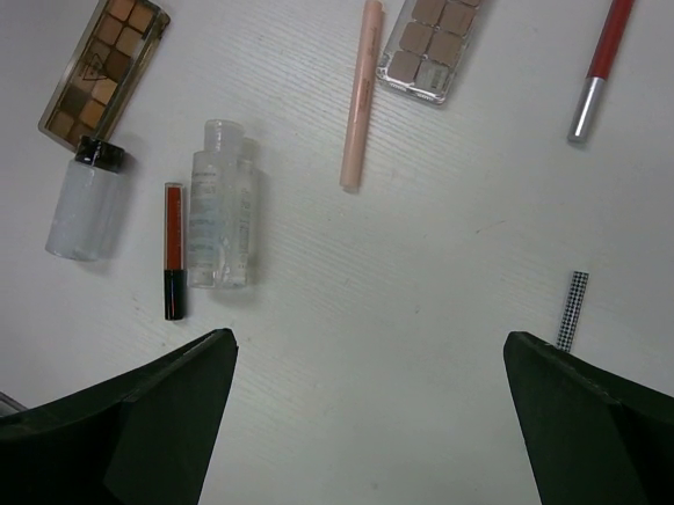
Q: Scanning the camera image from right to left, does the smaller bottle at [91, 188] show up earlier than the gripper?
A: no
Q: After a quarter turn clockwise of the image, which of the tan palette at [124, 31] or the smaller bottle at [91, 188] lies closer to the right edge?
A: the tan palette
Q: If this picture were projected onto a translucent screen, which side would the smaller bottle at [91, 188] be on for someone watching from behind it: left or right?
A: right
